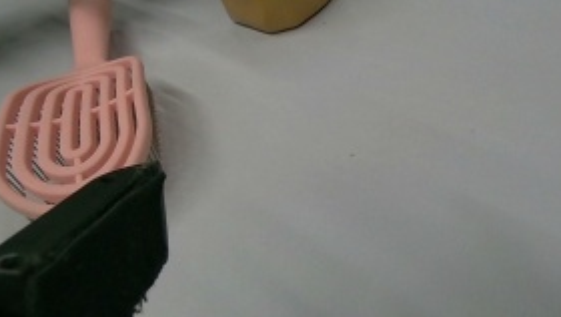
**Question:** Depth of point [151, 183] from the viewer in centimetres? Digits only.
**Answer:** 8.3

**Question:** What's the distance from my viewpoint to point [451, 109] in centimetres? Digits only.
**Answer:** 21.7

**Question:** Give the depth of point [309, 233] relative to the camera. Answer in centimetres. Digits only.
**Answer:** 19.1

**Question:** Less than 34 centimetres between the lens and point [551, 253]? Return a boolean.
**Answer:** True

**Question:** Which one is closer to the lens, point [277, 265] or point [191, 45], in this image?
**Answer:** point [277, 265]

